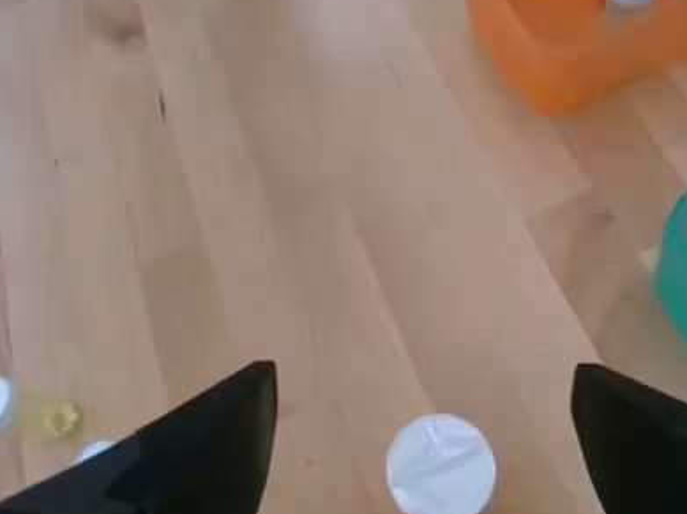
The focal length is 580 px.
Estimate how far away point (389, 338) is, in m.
0.33
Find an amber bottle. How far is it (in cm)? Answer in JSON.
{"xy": [442, 468], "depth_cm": 23.7}
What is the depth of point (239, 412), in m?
0.08
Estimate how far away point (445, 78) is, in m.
0.40
